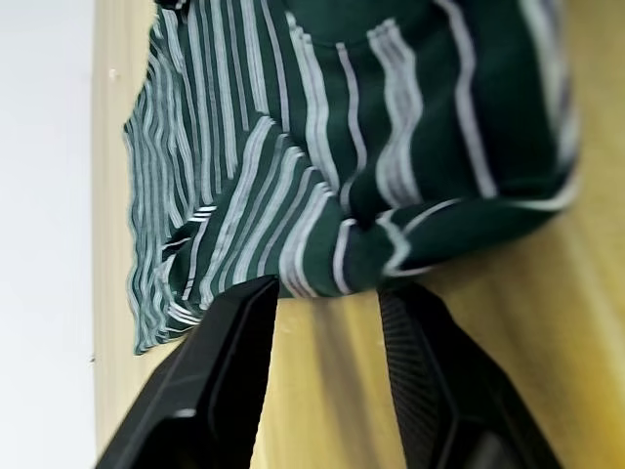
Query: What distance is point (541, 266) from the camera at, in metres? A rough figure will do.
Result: 0.08 metres.
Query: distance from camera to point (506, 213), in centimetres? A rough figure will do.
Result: 8 centimetres.
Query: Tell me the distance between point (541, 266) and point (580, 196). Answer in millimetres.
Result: 21 millimetres.
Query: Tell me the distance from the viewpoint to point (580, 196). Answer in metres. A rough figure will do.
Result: 0.08 metres.
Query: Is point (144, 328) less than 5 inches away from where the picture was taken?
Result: No.
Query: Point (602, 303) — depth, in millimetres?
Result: 74 millimetres.
